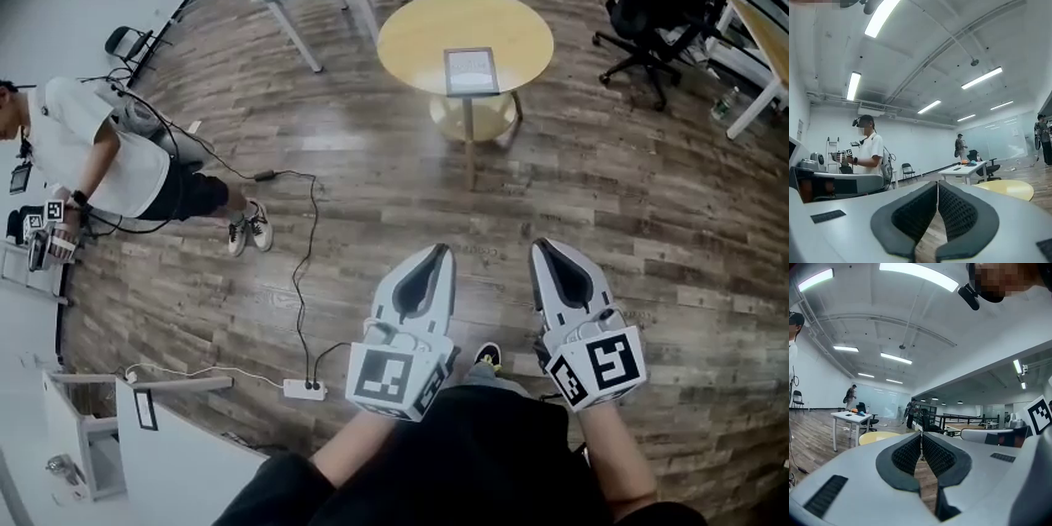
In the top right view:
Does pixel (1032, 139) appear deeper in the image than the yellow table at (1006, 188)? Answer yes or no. Yes
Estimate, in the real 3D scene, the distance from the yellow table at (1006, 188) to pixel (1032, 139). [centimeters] 612.7
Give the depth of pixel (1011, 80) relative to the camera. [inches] 134.2
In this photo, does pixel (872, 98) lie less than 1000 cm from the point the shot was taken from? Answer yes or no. Yes
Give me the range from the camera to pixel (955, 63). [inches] 113.3
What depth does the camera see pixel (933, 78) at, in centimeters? 360.6
